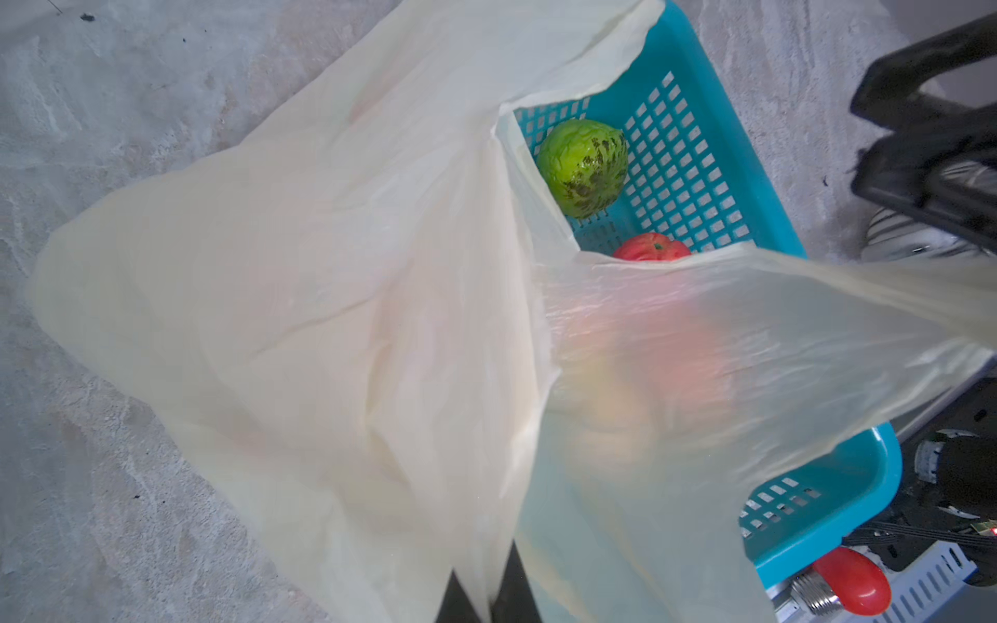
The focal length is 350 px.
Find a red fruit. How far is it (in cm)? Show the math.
Position in the image: (656, 247)
Opposite edges: (620, 246), (687, 247)
Apparent size = √((687 - 620)² + (247 - 246)²) = 67 px
Physical size ≈ 5.2 cm
Depth = focal length × physical size / apparent size = 350 × 5.2 / 67 = 27.2 cm
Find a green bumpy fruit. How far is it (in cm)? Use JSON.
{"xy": [583, 152], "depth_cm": 26.1}
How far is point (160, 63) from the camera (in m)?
0.30
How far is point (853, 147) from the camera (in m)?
0.36
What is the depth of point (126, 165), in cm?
29.5
